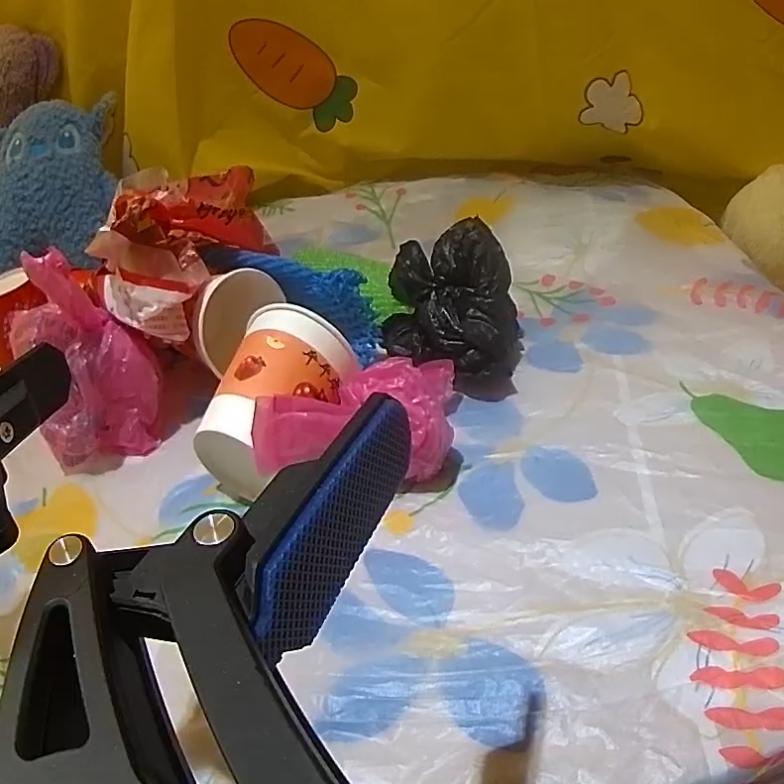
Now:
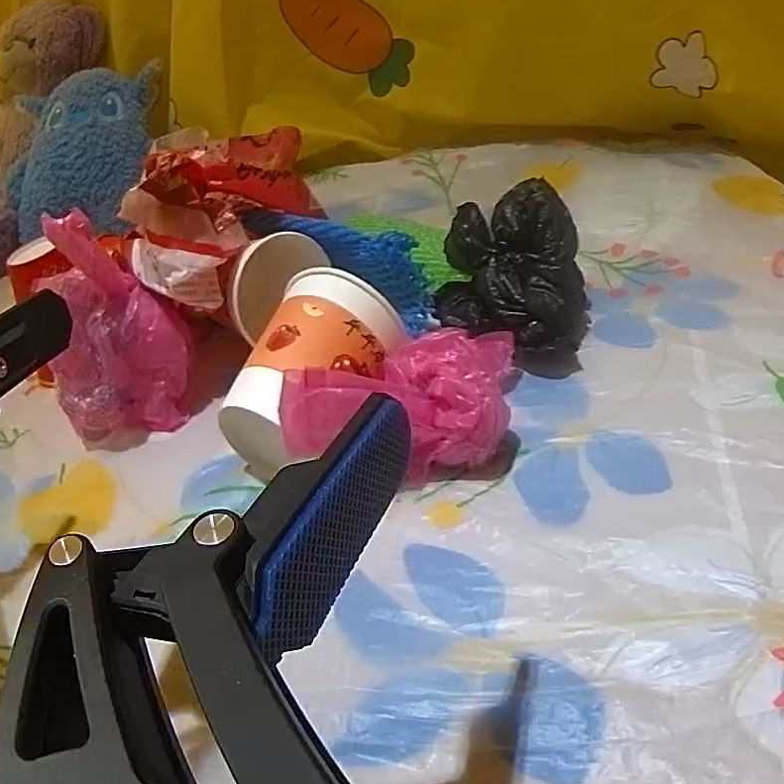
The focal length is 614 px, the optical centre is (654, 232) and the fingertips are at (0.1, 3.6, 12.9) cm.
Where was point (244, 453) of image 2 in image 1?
[217, 473]
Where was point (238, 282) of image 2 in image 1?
[202, 317]
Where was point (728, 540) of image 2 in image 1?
[647, 540]
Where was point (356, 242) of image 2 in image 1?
[308, 277]
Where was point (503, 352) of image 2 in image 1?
[444, 378]
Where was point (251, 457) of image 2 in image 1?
[223, 477]
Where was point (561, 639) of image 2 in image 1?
[504, 627]
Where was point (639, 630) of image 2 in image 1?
[571, 618]
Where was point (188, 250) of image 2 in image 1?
[157, 286]
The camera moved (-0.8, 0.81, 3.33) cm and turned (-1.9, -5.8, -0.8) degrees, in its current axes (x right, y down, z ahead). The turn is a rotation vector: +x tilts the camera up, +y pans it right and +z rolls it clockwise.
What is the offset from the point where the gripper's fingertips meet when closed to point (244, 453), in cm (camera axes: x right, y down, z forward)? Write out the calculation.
In image 1: (217, 473)
Lens distortion: too large to triangulate
Depth ≈ 20.6 cm
Right of the camera ≈ -17.5 cm
Down from the camera ≈ 9.4 cm
From the fingertips = (right, down, depth) - fingertips = (-17.5, 9.4, 20.6) - (0.1, 3.6, 12.9) = (-17.6, 5.8, 7.7) cm
Between the fingers? no
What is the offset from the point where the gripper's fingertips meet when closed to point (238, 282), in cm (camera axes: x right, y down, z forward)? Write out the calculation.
In image 1: (202, 317)
Lens distortion: too large to triangulate
Depth ≈ 26.6 cm
Right of the camera ≈ -21.7 cm
Down from the camera ≈ 2.7 cm
From the fingertips = (right, down, depth) - fingertips = (-21.7, 2.7, 26.6) - (0.1, 3.6, 12.9) = (-21.8, -0.9, 13.7) cm
Between the fingers? no
